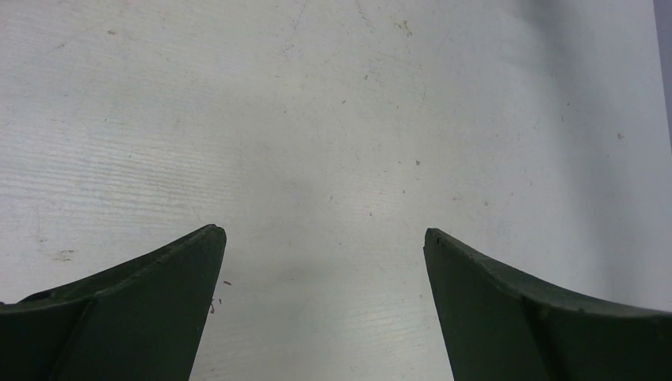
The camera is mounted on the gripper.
With pixel (218, 270) set to zero depth, pixel (222, 25) sits at 9.0 centimeters.
Measured from the camera, the farther of pixel (187, 269) and pixel (635, 140) is pixel (635, 140).
Pixel (290, 151) lies at a distance from pixel (218, 270) of about 12.2 centimeters.
The range offset of pixel (290, 151) beyond pixel (168, 216) is 4.3 centimeters.
